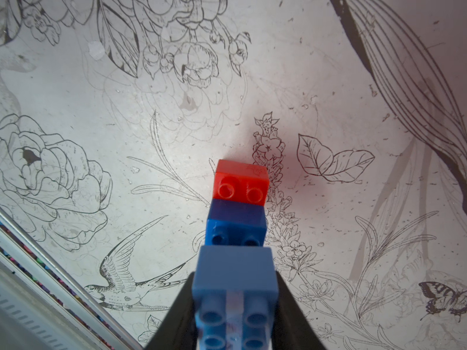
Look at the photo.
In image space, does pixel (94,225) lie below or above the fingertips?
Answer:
above
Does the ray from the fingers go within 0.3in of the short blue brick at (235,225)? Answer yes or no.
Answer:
no
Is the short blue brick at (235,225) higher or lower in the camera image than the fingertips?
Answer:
higher
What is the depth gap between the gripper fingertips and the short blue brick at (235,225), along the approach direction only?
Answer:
approximately 16mm
